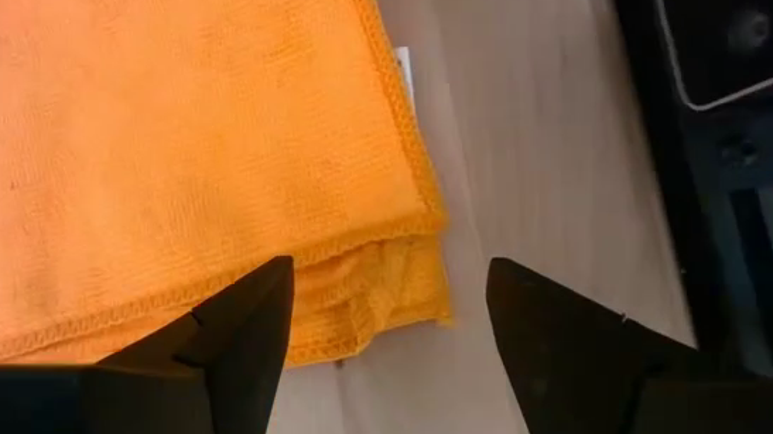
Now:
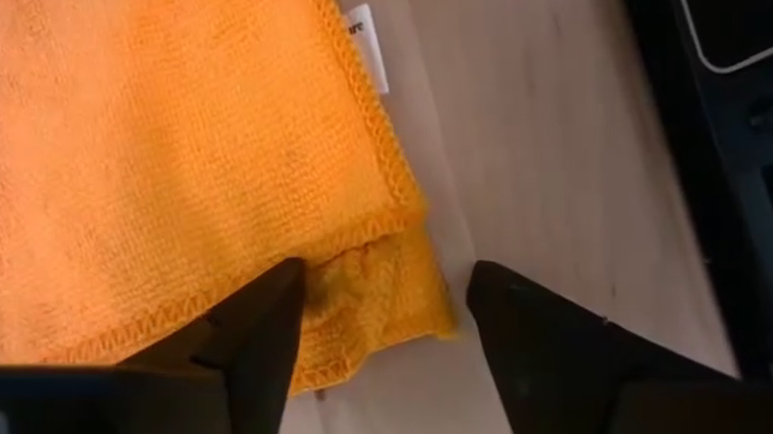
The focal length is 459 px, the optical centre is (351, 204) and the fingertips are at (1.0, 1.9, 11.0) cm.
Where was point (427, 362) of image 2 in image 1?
[429, 343]
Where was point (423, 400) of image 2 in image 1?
[423, 374]
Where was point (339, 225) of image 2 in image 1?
[367, 223]
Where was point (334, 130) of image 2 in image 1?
[371, 145]
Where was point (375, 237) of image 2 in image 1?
[405, 234]
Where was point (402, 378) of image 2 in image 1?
[407, 355]
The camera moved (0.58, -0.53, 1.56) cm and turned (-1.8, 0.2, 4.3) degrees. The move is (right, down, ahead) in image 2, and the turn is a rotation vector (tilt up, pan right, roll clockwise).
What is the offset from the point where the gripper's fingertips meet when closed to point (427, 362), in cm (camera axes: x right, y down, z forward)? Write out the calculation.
Match in image 1: (429, 343)
Lens distortion: small
Without the rotation = (429, 343) rotated by (1.8, -0.2, -4.3) degrees = (436, 321)
Disparity in y = 321 - 362 = -41 px
Pixels from centre = 321 - 204 = 117 px
Depth = (focal length × move down - pixels from centre × move ahead) / disparity = (459 × (-0.53) - 117 × 1.56) / (-41) = (-243.27 - 182.52) / (-41) = -425.79 / (-41) = 10.4 cm
Right of the camera = (x - centre x) × depth / focal length = (427 - 351) × 10.4 / 459 = 1.7 cm
Down from the camera = (y - centre y) × depth / focal length = (362 - 204) × 10.4 / 459 = 3.6 cm
From the fingertips = (right, down, depth) - fingertips = (1.7, 3.6, 10.4) - (1.0, 1.9, 11.0) = (0.7, 1.7, -0.6) cm
Is that point where the fingertips would close? maybe
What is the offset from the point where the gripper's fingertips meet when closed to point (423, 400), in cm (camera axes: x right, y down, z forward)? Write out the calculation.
Match in image 1: (423, 374)
Lens distortion: small
Without the rotation = (423, 374) rotated by (1.8, -0.2, -4.3) degrees = (432, 352)
Disparity in y = 352 - 400 = -48 px
Pixels from centre = 352 - 204 = 148 px
Depth = (focal length × move down - pixels from centre × move ahead) / disparity = (459 × (-0.53) - 148 × 1.56) / (-48) = (-243.27 - 230.88) / (-48) = -474.15 / (-48) = 9.9 cm
Right of the camera = (x - centre x) × depth / focal length = (423 - 351) × 9.9 / 459 = 1.6 cm
Down from the camera = (y - centre y) × depth / focal length = (400 - 204) × 9.9 / 459 = 4.2 cm
From the fingertips = (right, down, depth) - fingertips = (1.6, 4.2, 9.9) - (1.0, 1.9, 11.0) = (0.6, 2.3, -1.1) cm
Is that point where the fingertips would close? no
